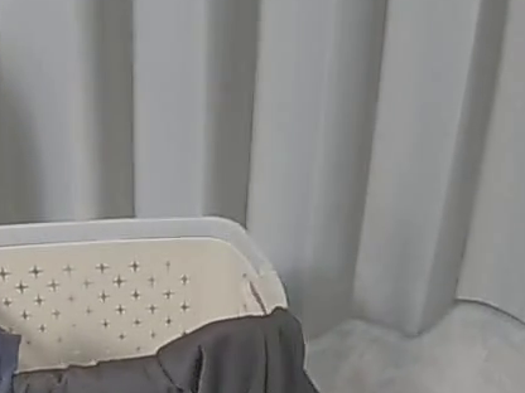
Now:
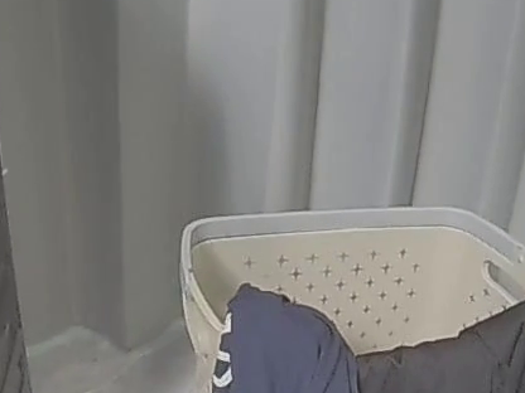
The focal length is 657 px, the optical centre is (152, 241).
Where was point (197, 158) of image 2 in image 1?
[14, 166]
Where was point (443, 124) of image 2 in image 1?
[269, 129]
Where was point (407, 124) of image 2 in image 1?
[217, 130]
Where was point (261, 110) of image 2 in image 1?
[63, 120]
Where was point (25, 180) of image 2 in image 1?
out of view
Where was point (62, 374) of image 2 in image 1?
out of view
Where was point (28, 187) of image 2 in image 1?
out of view
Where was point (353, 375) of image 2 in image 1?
out of view
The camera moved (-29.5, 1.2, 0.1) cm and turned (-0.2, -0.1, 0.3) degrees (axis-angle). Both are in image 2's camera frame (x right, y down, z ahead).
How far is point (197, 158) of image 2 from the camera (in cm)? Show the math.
Same point in image 1: (14, 166)
Lens distortion: small
Corrected for the turn = (14, 166) rotated by (0.2, 0.1, -0.3) degrees = (15, 164)
Parallax in x = 15 − 197 = -182 px
Pixels from centre = 15 − 152 = -137 px
Depth = (focal length × move right − pixels from centre × move ahead) ÷ parallax = (657 × (-29.5) − (-137) × 0.1) ÷ (-182) = (-19381.5 − (-13.7)) ÷ (-182) = -19367.8 ÷ (-182) = 106.4 cm
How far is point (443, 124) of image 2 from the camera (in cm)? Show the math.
Same point in image 1: (269, 129)
Lens distortion: too large to triangulate
Depth ≈ 102.9 cm
